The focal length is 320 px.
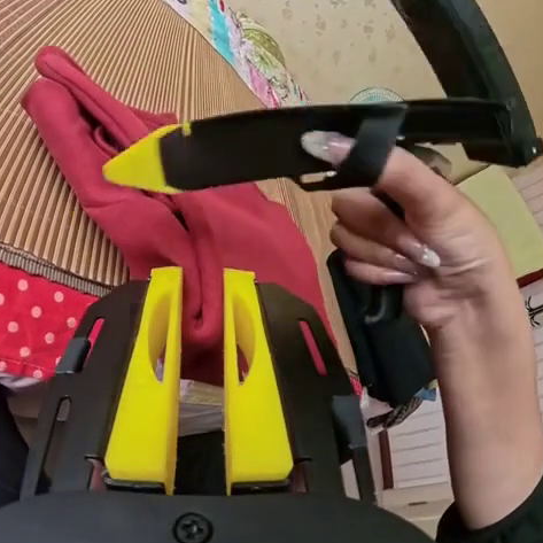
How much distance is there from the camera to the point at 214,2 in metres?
1.089

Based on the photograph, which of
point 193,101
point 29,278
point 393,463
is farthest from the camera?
point 393,463

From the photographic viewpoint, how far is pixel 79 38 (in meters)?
0.330

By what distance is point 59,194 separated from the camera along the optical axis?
0.232m

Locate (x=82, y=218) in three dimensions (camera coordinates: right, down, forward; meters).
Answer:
(-0.160, -0.047, 0.244)

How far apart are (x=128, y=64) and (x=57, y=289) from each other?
39.4cm

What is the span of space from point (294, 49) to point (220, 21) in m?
0.564

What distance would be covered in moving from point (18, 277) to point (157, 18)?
27.34 inches

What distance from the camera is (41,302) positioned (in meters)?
0.190

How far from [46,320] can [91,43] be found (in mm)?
408

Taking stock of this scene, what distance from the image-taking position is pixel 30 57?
0.250m

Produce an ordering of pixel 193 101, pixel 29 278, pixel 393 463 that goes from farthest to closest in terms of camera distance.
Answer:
pixel 393 463 → pixel 193 101 → pixel 29 278

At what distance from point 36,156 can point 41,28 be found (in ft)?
0.772

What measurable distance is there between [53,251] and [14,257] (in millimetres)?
32

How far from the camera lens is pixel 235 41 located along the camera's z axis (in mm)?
1095

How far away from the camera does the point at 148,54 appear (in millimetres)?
471

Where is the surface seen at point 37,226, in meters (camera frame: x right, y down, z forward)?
(-0.177, -0.036, 0.203)

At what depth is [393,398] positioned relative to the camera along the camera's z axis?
2.363 feet

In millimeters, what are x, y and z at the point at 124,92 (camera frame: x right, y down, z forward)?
(-190, -247, 372)

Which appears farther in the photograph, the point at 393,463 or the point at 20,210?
the point at 393,463

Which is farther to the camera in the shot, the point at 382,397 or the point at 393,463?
the point at 393,463

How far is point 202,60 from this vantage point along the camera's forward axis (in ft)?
2.227

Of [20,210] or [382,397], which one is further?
[382,397]
